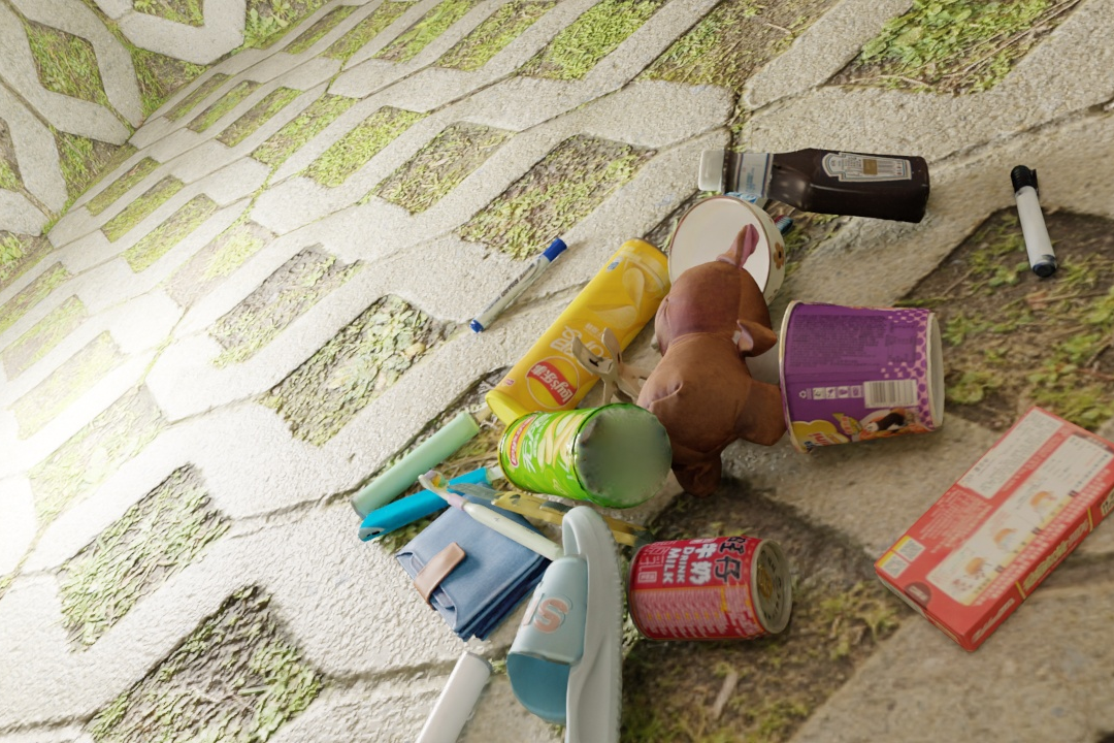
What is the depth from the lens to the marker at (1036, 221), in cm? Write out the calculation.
Edge pixels: (1020, 165), (1046, 277)
Actual span across the view ≈ 9.1 cm
Span in the image = √((1046 − 1020)² + (277 − 165)²) = 115 px
Focal length ≈ 950 px
Distance from the camera = focal length × actual span / span in the image = 950 × 9.1 / 115 = 75.2 cm
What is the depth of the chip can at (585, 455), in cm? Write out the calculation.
Edge pixels: (501, 468), (671, 448)
Actual span across the view ≈ 12.9 cm
Span in the image = √((671 − 501)² + (468 − 448)²) = 171 px
Distance from the camera = focal length × actual span / span in the image = 950 × 12.9 / 171 = 71.7 cm
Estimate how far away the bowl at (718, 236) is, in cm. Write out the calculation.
Edge pixels: (667, 250), (785, 250)
Actual span across the view ≈ 10.6 cm
Span in the image = 785 − 667 = 118 px
Distance from the camera = focal length × actual span / span in the image = 950 × 10.6 / 118 = 85.3 cm
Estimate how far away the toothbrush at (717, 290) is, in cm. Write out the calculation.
Edge pixels: (748, 224), (748, 357)
Actual span across the view ≈ 12.5 cm
Span in the image = 357 − 224 = 133 px
Distance from the camera = focal length × actual span / span in the image = 950 × 12.5 / 133 = 89.3 cm
